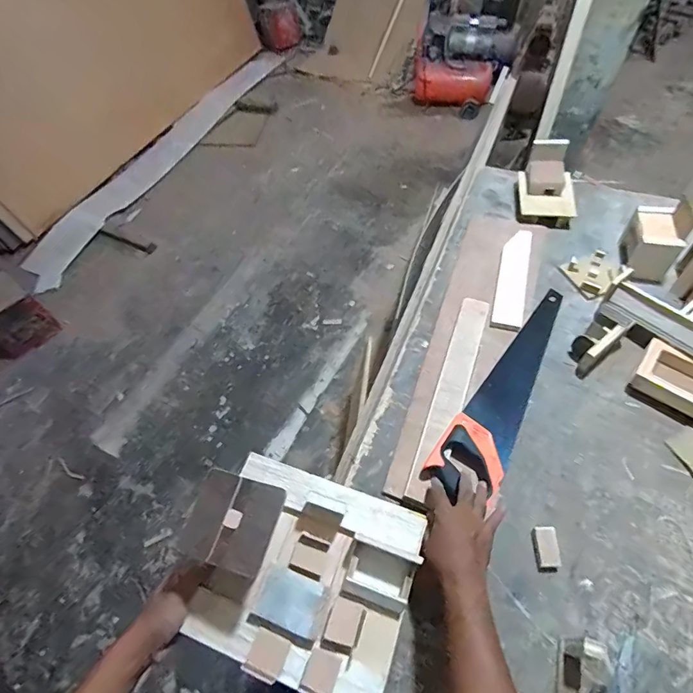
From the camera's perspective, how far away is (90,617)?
141.8cm

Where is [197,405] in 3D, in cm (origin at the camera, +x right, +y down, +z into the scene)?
(-64.2, 25.4, 181.2)

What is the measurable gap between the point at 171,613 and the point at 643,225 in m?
1.088

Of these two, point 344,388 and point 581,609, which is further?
point 344,388

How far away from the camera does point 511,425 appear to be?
2.428 ft

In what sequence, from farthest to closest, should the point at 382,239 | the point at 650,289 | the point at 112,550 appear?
the point at 382,239 > the point at 112,550 > the point at 650,289

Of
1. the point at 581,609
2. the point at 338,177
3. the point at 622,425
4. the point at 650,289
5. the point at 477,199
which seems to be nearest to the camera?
the point at 581,609

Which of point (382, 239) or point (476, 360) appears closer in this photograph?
point (476, 360)

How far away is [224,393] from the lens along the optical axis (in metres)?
1.828

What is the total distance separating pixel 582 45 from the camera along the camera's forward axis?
127.2 cm

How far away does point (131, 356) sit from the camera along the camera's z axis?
6.485 feet

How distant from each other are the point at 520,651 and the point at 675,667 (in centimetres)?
19.7

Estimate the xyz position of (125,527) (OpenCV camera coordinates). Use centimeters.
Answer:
(-82.2, 67.4, 156.0)

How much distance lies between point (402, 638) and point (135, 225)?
8.744 feet

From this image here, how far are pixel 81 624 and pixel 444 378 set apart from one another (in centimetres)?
151.5

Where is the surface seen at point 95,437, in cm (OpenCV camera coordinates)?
(-106.2, 38.8, 177.8)

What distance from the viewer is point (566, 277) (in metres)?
0.937

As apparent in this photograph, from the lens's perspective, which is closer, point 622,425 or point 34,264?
point 622,425

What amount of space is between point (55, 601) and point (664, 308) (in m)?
1.965

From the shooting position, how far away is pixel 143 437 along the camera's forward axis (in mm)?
1745

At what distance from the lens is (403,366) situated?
0.839 m

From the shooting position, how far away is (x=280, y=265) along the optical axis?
223.6 cm

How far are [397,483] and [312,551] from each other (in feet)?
0.605
